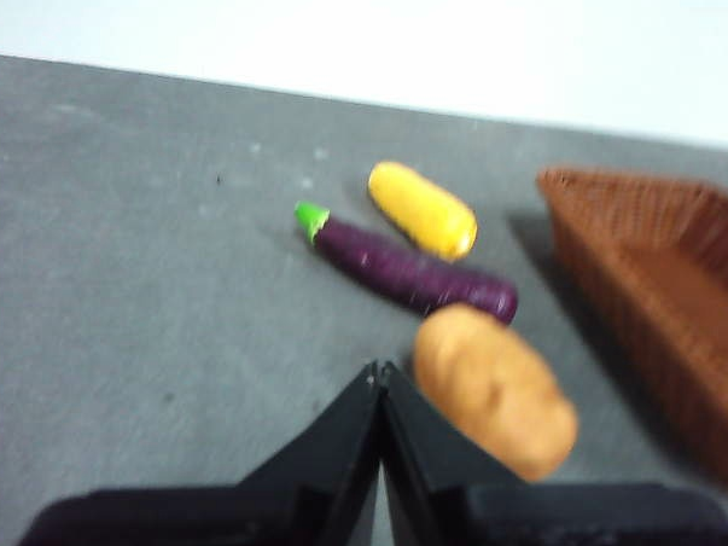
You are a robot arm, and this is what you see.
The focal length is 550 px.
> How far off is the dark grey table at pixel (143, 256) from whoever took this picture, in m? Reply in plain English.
Maybe 0.369 meters.
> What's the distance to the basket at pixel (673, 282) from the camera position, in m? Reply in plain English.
Roughly 0.450 meters from the viewpoint.
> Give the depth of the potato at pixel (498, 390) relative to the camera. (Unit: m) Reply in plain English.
About 0.241 meters from the camera.
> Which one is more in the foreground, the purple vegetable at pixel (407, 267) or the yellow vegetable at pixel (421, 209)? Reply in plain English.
The closer one is the purple vegetable.
